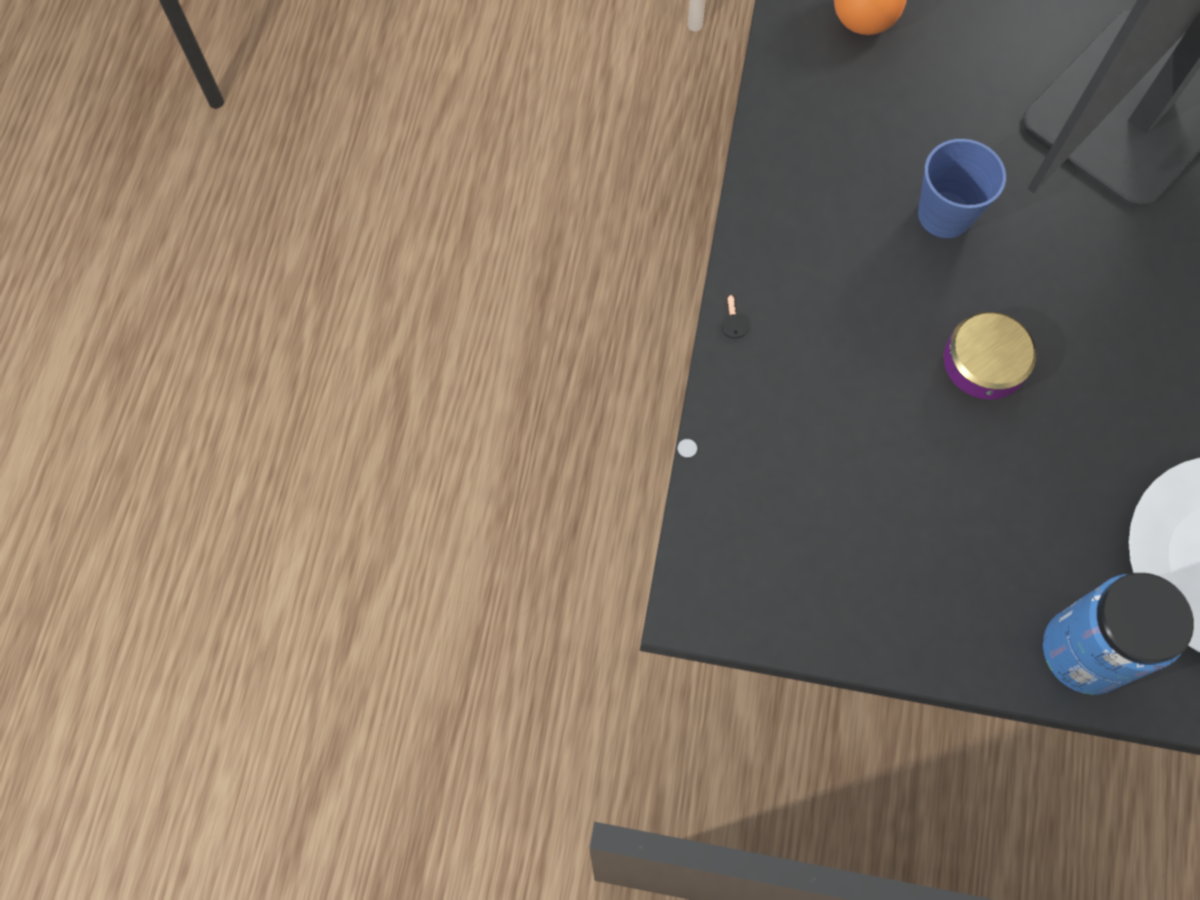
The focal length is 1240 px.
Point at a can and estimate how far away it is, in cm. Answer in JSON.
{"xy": [989, 355], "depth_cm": 122.4}
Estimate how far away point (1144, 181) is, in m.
1.324
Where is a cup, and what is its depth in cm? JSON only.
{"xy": [959, 183], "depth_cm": 131.0}
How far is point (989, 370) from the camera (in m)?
1.218
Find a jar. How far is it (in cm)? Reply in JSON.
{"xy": [1118, 633], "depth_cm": 101.7}
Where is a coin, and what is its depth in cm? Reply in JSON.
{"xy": [687, 448], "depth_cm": 122.4}
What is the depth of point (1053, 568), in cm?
118.3
